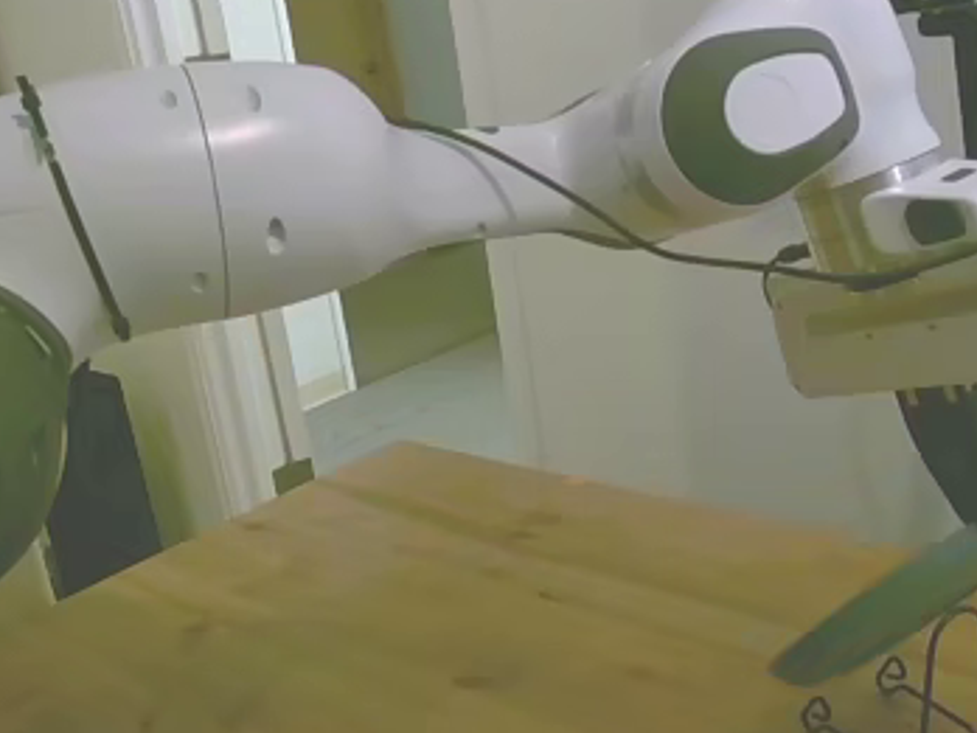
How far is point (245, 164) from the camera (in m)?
0.428
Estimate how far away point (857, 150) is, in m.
0.576
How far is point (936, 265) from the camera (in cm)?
56.9
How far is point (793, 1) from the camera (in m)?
0.564
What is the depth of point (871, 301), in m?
0.627
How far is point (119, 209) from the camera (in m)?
0.412
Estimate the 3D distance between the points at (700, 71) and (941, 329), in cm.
19.7
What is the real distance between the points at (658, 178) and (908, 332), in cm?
17.4
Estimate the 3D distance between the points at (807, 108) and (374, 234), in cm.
22.0
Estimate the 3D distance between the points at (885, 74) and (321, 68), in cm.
29.1
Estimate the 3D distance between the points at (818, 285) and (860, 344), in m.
0.042
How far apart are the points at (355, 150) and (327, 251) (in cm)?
4.3
